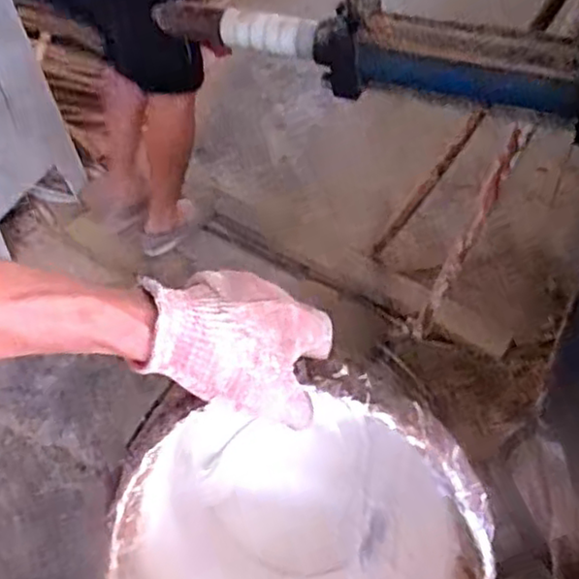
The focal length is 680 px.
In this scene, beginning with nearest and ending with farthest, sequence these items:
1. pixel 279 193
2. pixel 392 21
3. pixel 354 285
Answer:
pixel 392 21
pixel 354 285
pixel 279 193

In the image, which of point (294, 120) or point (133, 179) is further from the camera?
point (294, 120)

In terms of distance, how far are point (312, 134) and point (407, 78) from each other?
1496 mm

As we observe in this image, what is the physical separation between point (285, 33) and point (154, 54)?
0.62 metres

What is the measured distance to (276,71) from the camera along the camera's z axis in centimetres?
269.8

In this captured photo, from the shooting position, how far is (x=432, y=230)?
180.5 centimetres

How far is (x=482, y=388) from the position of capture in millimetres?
1559

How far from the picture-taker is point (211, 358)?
43.6 cm

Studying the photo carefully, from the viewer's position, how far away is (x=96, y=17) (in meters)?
1.37

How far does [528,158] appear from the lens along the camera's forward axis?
74.56 inches

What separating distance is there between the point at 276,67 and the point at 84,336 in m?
2.43

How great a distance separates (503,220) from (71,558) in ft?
4.53

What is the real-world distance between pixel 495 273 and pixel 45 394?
46.85 inches

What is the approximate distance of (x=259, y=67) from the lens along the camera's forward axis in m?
2.67

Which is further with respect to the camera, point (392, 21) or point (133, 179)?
point (133, 179)

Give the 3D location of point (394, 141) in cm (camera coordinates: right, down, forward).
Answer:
(33.0, -46.7, 214.7)

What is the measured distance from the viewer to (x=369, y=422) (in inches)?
30.48

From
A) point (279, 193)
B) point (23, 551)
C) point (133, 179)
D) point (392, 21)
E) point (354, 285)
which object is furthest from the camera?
point (279, 193)

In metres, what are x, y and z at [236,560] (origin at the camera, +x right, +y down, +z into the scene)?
(-0.060, 0.303, 0.759)

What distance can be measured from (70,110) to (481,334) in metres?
1.57

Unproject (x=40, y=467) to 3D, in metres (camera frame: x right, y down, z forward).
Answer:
(-0.551, 0.395, 1.500)

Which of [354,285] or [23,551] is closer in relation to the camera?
[23,551]

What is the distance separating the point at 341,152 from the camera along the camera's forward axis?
2.21m
